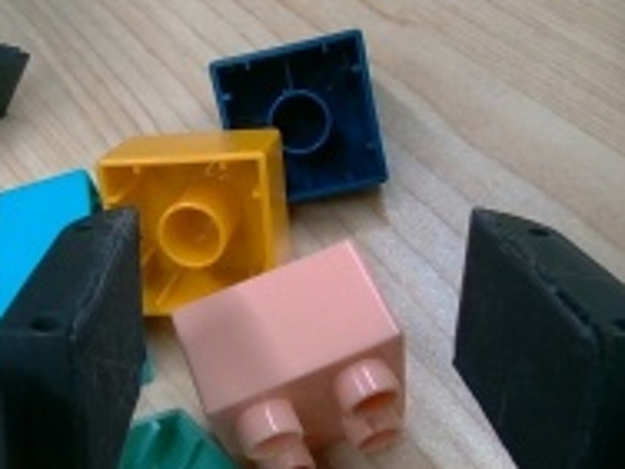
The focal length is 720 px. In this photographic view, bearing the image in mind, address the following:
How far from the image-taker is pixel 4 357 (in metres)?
0.070

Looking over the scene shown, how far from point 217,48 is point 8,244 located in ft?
0.305

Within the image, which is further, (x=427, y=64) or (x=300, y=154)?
(x=427, y=64)

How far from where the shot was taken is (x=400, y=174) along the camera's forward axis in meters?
0.164

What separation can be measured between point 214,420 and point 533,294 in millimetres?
49

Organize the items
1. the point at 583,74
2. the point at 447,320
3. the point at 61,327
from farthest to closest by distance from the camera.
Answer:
the point at 583,74
the point at 447,320
the point at 61,327

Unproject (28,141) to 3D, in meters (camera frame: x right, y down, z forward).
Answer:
(-0.076, -0.025, 0.185)

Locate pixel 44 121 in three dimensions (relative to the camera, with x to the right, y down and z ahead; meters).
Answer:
(-0.072, -0.031, 0.189)

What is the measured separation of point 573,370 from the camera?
7.8 cm

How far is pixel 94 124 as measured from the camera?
0.186 m

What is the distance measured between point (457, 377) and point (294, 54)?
0.235ft

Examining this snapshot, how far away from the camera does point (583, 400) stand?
3.02 inches

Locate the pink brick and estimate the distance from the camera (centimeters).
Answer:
(294, 354), 10.7 centimeters

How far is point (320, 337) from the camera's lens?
4.27 inches

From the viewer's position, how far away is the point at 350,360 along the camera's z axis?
0.352ft

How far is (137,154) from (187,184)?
11 millimetres

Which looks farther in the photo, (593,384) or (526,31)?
(526,31)

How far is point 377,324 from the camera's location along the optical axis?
109 mm
